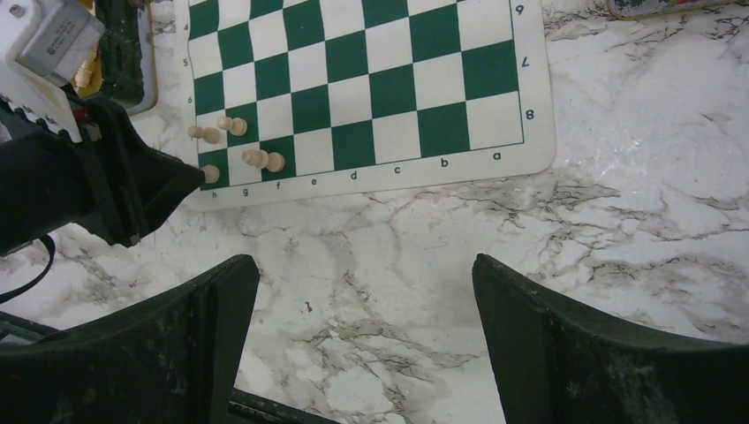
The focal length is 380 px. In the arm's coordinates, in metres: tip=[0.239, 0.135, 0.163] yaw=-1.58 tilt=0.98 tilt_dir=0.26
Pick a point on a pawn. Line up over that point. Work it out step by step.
Pawn: pixel (235, 125)
Where the gripper would land: (445, 248)
Offset right in the picture: about -0.185 m
Offset up in the picture: about 0.110 m
Picture right, in the arm's axes = (cos(yaw), sin(yaw)) = (cos(-1.58), sin(-1.58)) = (-0.009, -1.000)
Picture up, in the arm's axes = (-sin(yaw), cos(yaw)) = (1.000, -0.009)
Move = offset right * picture right + offset up * picture up = -0.185 * (-0.009, -1.000) + 0.110 * (1.000, -0.009) = (0.112, 0.184) m
Goal = tip + move = (0.239, 0.135) + (0.112, 0.184) = (0.351, 0.319) m
Distance to move = sqrt(0.112^2 + 0.184^2) = 0.215 m
Already lined up (within 0.02 m)? 0.215 >= 0.02, so no
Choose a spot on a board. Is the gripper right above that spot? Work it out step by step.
Board: pixel (391, 90)
Where the gripper would land: (445, 248)
Offset right in the picture: about -0.038 m
Offset up in the picture: about 0.124 m
Picture right, in the arm's axes = (cos(yaw), sin(yaw)) = (cos(-1.58), sin(-1.58)) = (-0.009, -1.000)
Picture up, in the arm's axes = (-sin(yaw), cos(yaw)) = (1.000, -0.009)
Move = offset right * picture right + offset up * picture up = -0.038 * (-0.009, -1.000) + 0.124 * (1.000, -0.009) = (0.124, 0.037) m
Goal = tip + move = (0.239, 0.135) + (0.124, 0.037) = (0.363, 0.172) m
Distance to move = sqrt(0.124^2 + 0.037^2) = 0.129 m
Lined up (within 0.02 m)? 0.129 >= 0.02, so no
